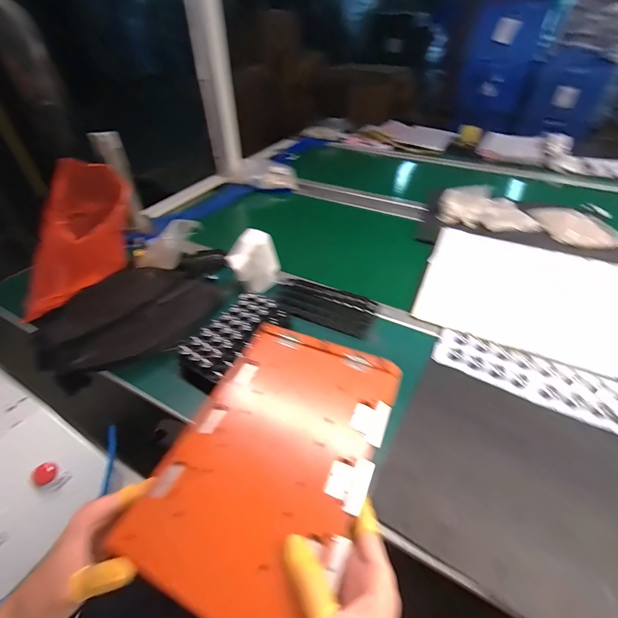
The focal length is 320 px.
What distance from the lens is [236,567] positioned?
0.766 ft

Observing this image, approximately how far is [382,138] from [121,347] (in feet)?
4.444

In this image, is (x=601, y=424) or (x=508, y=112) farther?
(x=508, y=112)

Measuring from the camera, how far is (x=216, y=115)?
110.4 centimetres

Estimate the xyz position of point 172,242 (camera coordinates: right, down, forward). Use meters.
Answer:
(-0.297, -0.145, 0.699)

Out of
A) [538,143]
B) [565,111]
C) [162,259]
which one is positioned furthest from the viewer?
[565,111]

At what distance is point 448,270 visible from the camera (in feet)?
2.423

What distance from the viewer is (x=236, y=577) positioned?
9.06 inches

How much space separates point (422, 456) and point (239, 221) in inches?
33.78

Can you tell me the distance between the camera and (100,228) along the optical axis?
0.507 m

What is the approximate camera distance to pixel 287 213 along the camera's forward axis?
106.5 centimetres

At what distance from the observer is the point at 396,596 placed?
0.725 feet

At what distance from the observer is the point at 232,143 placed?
1114 mm

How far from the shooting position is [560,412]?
0.486 metres

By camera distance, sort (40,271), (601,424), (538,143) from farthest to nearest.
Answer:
1. (538,143)
2. (40,271)
3. (601,424)

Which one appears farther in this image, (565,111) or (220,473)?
(565,111)

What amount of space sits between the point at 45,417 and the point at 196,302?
303mm

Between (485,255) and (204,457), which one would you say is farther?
(485,255)

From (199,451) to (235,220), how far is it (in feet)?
2.801

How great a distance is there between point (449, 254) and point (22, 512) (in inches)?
35.99

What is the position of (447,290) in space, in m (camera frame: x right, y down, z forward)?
(0.303, -0.041, 0.704)

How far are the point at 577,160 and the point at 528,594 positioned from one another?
1460 mm

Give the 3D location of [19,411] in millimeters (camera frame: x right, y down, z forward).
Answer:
(-455, 161, 505)
